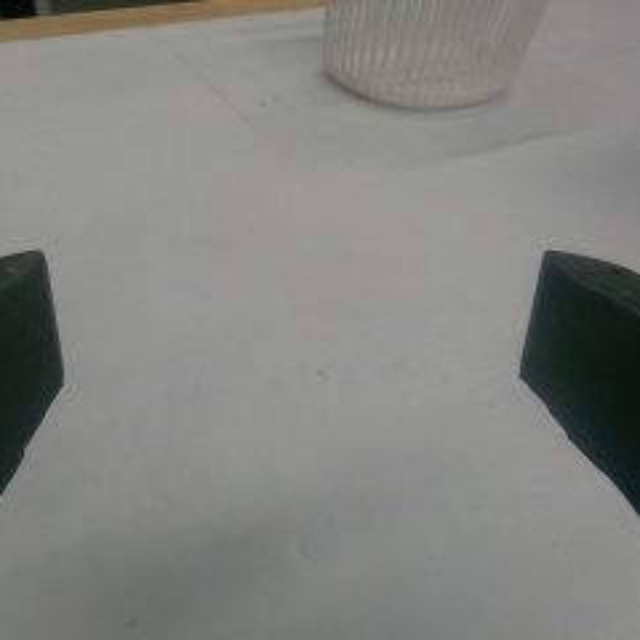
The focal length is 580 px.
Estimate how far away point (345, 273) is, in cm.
23.7
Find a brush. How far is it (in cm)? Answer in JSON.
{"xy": [433, 52], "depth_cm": 31.7}
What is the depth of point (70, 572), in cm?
14.8
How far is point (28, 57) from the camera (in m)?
0.358
